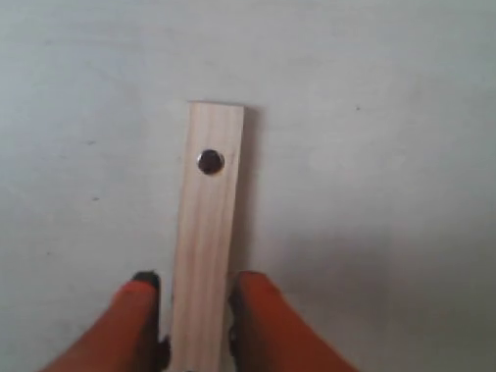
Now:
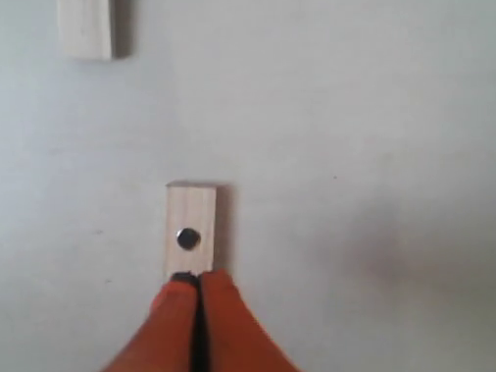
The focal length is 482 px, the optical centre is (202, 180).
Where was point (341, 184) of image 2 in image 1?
[376, 116]
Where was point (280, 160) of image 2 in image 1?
[316, 85]
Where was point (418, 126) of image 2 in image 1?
[463, 61]
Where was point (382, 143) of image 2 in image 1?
[424, 76]
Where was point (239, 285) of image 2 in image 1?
[255, 217]
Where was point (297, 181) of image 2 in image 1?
[330, 109]
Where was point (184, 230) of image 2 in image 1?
[207, 151]
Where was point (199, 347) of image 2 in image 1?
on the gripper
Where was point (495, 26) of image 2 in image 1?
out of view
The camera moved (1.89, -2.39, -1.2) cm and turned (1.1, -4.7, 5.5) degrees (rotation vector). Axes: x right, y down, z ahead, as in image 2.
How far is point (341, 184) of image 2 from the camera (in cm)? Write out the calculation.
Match in image 1: (376, 116)
Lens distortion: small
With the camera's turn undone = (376, 116) rotated by (-1.1, 4.7, -5.5) degrees = (415, 105)
Parallax in y = 105 - 184 = -79 px
Pixels from centre = 105 - 180 = -75 px
Depth = (focal length · move down - pixels from centre · move ahead) / parallax = (482 · (-2.39) - (-75) · (-1.2)) / (-79) = (-1151.98 - 90) / (-79) = -1241.98 / (-79) = 15.7 cm
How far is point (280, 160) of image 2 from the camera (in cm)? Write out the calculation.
Match in image 1: (316, 85)
Lens distortion: small
With the camera's turn undone = (316, 85) rotated by (-1.1, 4.7, -5.5) degrees = (349, 80)
Parallax in y = 80 - 160 = -80 px
Pixels from centre = 80 - 180 = -100 px
Depth = (focal length · move down - pixels from centre · move ahead) / parallax = (482 · (-2.39) - (-100) · (-1.2)) / (-80) = (-1151.98 - 120) / (-80) = -1271.98 / (-80) = 15.9 cm
